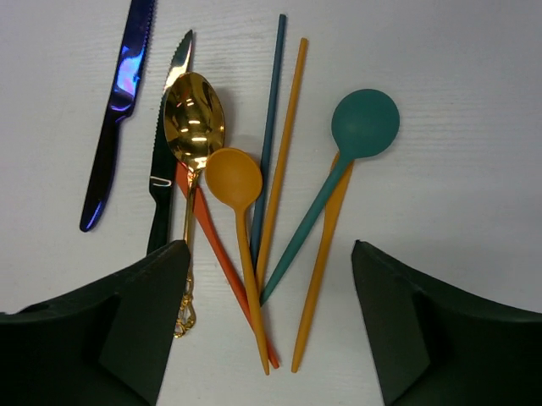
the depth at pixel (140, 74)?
9.3 inches from the camera.
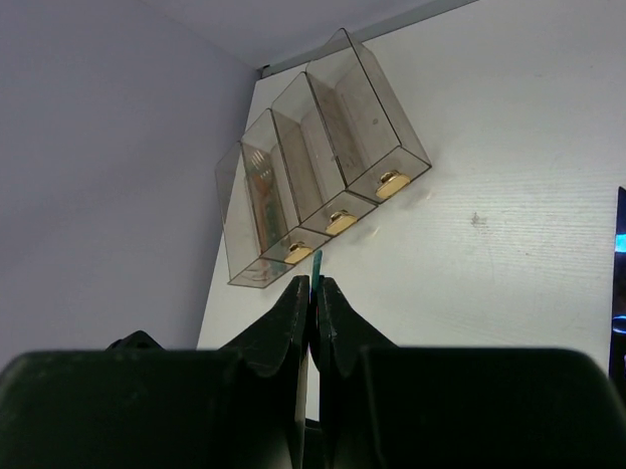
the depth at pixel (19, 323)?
22.2 inches from the camera.
